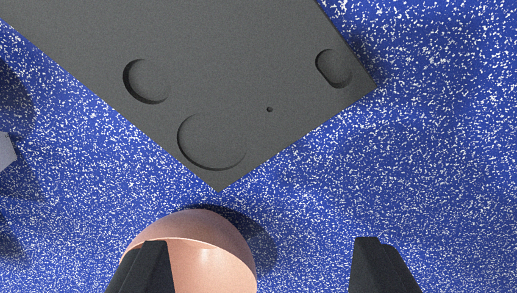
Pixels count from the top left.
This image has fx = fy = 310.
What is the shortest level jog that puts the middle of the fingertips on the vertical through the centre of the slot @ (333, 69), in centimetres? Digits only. 3.4
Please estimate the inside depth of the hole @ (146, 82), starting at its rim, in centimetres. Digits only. 0.6
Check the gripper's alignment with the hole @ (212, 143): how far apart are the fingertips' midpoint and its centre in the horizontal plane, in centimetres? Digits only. 6.6
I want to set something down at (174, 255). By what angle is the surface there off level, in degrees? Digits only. 51
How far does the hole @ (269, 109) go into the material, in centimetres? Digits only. 0.3
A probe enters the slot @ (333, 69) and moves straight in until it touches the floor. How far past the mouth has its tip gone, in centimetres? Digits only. 0.8
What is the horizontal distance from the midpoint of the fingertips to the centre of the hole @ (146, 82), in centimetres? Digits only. 8.0
